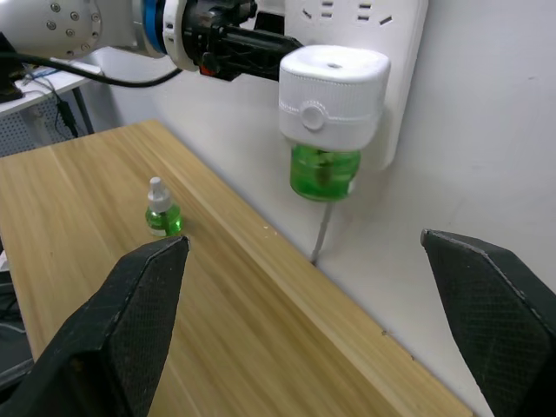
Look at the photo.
The distance from the camera to the surface at column 116, row 215 is 49.1cm.
The surface at column 102, row 242 and the surface at column 268, row 400 differ in depth, and the closer of them is the surface at column 268, row 400.
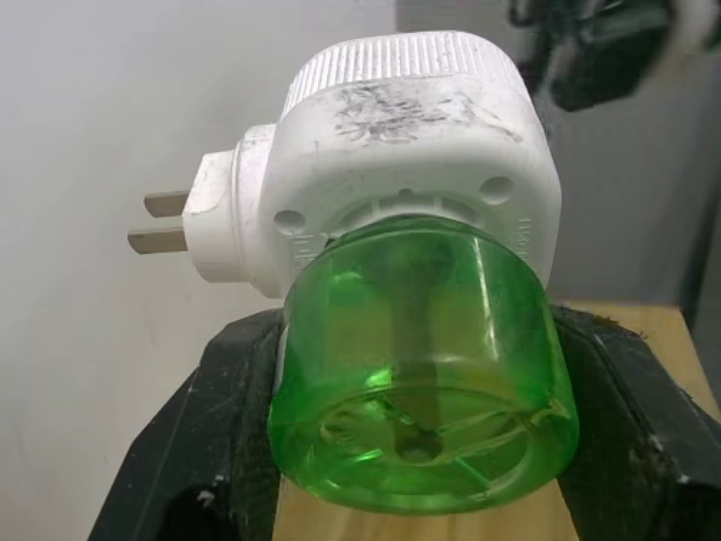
The distance from the camera to the surface at column 495, row 111 is 8.8cm.
The surface at column 439, row 401 and the surface at column 459, row 204 differ in depth, and the closer of them is the surface at column 439, row 401.
